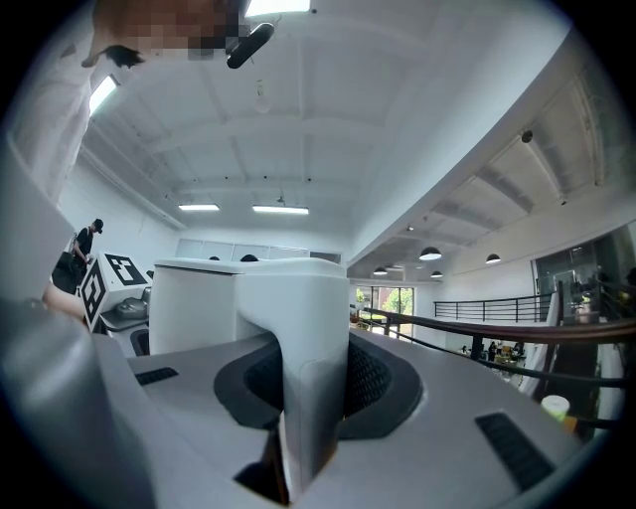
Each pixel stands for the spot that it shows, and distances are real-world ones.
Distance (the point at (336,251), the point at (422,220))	9.1ft
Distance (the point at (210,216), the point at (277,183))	8.7ft
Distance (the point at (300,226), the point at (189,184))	11.7ft
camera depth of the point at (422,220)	12.8ft
